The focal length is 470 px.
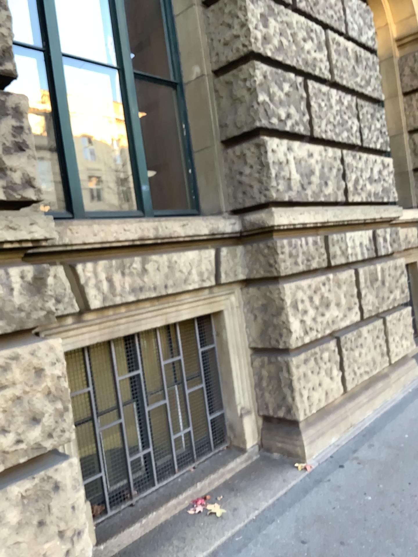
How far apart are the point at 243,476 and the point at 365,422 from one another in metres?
1.25

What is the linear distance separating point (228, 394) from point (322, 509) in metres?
1.00

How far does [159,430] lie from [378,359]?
228cm

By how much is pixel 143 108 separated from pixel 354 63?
206 centimetres

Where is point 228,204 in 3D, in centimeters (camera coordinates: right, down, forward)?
(15, -49, 335)

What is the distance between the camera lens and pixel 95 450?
2.59 m

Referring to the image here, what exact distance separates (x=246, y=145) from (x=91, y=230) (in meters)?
1.42

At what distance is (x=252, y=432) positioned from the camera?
3.30 meters

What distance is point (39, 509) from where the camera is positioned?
1.84 metres

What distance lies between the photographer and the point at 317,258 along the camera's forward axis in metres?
3.60

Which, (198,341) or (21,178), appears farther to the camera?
(198,341)

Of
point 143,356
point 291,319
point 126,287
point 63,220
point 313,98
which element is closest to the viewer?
point 63,220

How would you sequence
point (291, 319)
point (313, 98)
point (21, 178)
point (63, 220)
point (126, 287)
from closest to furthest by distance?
1. point (21, 178)
2. point (63, 220)
3. point (126, 287)
4. point (291, 319)
5. point (313, 98)

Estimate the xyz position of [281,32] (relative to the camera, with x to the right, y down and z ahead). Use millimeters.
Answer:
(538, -1772, 3447)

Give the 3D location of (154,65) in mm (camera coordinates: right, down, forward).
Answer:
(-503, -1952, 4395)

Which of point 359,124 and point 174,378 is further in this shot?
point 359,124

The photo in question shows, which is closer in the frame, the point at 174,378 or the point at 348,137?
the point at 174,378

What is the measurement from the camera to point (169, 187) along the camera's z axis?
15.1ft

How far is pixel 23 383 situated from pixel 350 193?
10.2 ft

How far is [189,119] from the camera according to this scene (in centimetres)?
350

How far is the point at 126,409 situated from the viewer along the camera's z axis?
2.78m

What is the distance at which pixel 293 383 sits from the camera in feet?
10.7

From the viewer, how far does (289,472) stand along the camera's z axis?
10.1 ft
